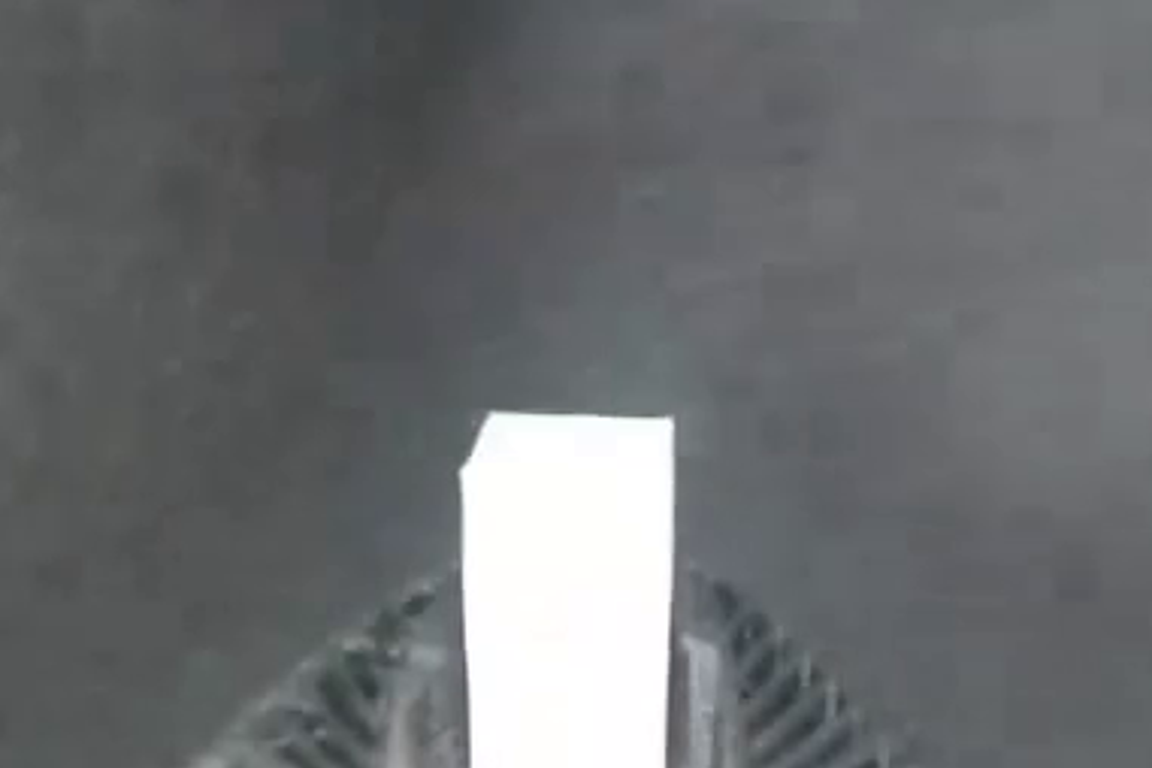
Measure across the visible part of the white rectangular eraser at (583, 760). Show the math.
Actual size ≈ 1.8 cm
Endpoints: (470, 760), (666, 760)
Size in pixels = 666 - 470 = 196 px
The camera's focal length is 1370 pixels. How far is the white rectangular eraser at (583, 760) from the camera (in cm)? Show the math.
Depth = focal length · actual size / size in pixels = 1370 · 1.8 / 196 = 12.6 cm
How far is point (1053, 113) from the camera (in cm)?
16.4
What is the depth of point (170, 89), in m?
0.163
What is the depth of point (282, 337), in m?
0.168
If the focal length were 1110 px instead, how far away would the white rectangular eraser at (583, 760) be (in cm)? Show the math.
Depth = focal length · actual size / size in pixels = 1110 · 1.8 / 196 = 10.2 cm
